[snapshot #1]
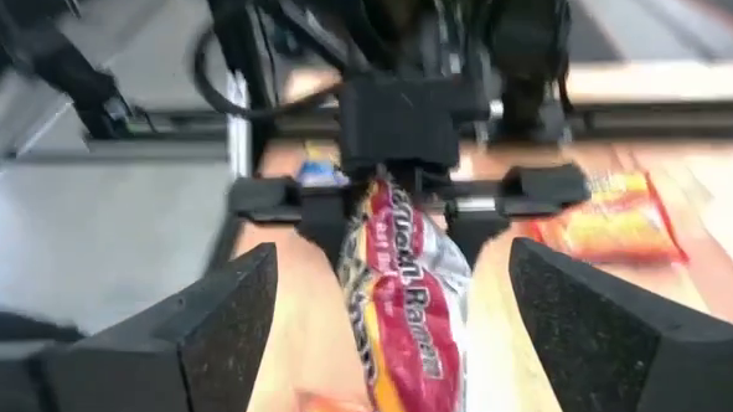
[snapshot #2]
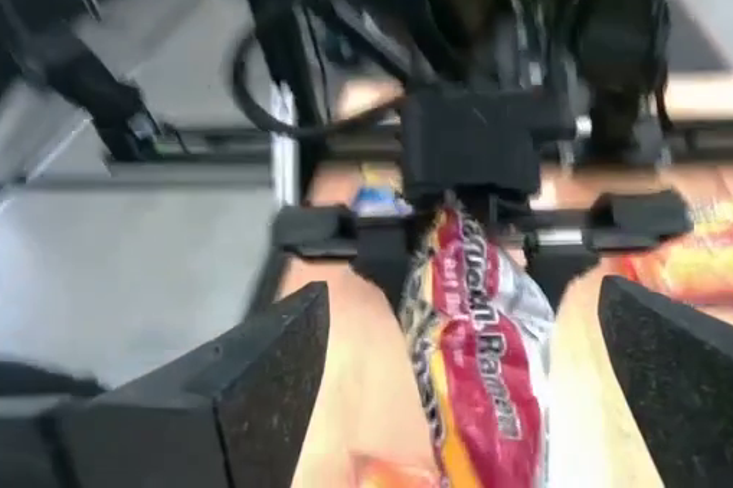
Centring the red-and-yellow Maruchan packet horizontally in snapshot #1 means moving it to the left.
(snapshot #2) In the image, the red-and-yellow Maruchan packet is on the right.
